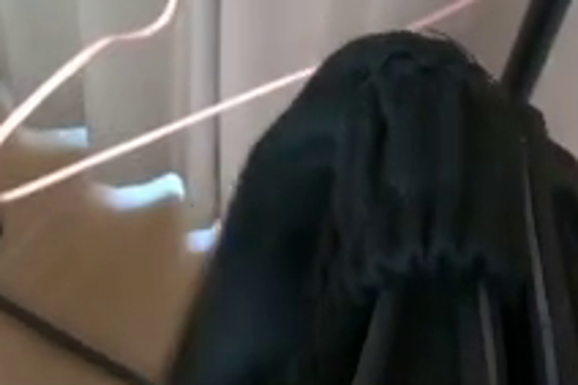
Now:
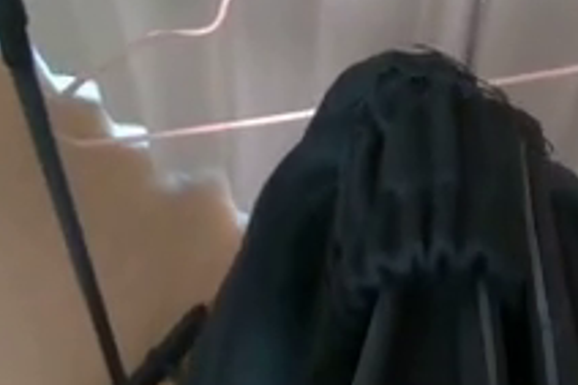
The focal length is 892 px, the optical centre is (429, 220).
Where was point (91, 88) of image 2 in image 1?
out of view
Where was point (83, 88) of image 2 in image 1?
out of view
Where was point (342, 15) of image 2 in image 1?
out of view
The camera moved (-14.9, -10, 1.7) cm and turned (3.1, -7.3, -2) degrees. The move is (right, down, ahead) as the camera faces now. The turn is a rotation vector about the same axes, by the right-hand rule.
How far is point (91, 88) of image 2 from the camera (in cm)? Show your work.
Match in image 1: out of view, so can't triangulate
Estimated depth ≈ 169.7 cm
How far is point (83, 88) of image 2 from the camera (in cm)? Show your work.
Match in image 1: out of view, so can't triangulate
Estimated depth ≈ 172.4 cm
